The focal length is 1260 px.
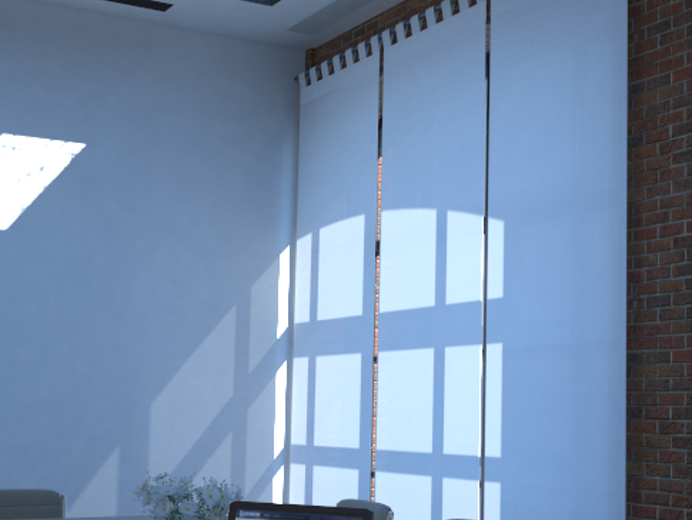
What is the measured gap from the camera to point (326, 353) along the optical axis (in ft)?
28.8

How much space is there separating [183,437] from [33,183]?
1.99 meters

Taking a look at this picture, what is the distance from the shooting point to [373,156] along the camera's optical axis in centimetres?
837

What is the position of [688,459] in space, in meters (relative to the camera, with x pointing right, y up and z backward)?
(1.54, -0.90, -5.57)

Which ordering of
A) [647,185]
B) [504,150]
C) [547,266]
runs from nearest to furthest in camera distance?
[647,185] < [547,266] < [504,150]

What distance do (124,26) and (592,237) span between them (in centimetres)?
421

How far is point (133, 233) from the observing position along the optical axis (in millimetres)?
8897

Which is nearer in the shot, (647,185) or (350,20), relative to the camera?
(647,185)

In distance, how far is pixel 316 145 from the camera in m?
9.16

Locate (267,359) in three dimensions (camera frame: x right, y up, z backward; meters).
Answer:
(-0.56, -0.72, -9.26)

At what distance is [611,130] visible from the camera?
20.1 feet

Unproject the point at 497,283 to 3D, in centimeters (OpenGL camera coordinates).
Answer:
(83, -13, -694)

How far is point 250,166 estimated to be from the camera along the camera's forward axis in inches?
368

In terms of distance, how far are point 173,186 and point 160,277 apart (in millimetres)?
652

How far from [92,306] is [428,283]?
2.47m

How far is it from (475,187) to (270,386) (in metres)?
2.75

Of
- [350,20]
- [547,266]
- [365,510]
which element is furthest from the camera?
[350,20]

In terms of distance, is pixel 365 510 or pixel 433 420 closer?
pixel 365 510

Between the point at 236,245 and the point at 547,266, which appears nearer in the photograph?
the point at 547,266

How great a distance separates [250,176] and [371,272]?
1.53 meters

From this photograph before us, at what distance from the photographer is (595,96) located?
6277 mm

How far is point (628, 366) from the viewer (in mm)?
5994

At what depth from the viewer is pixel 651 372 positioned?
5842 millimetres
